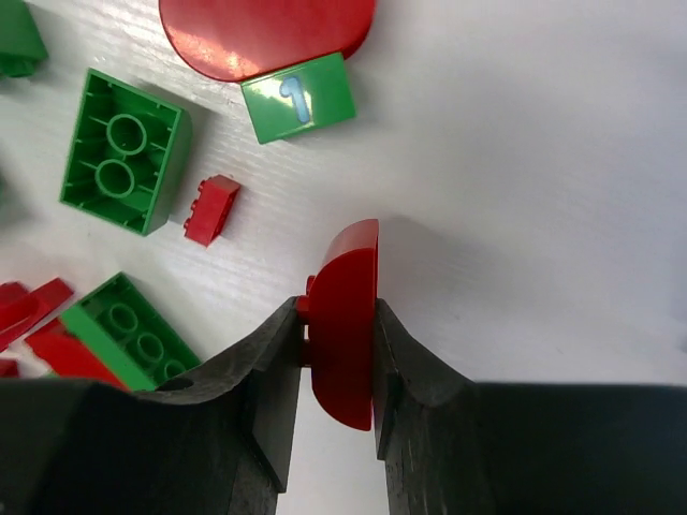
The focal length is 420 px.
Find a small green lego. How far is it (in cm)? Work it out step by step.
Pixel: (304, 97)
Endpoints: (250, 113), (347, 84)
Size in pixels = sqrt((347 - 250)^2 + (113 - 84)^2) = 101 px
Actual size: about 3.1 cm
Depth = focal length * actual size / size in pixels = 420 * 3.1 / 101 = 12.9 cm
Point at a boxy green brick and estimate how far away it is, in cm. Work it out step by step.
Pixel: (115, 322)
Endpoints: (103, 363), (158, 314)
Size in pixels = sqrt((158 - 103)^2 + (363 - 314)^2) = 74 px
Actual size: about 3.1 cm
Depth = focal length * actual size / size in pixels = 420 * 3.1 / 74 = 17.6 cm
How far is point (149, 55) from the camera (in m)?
0.150
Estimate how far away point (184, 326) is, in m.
0.186
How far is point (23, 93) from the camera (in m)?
0.154
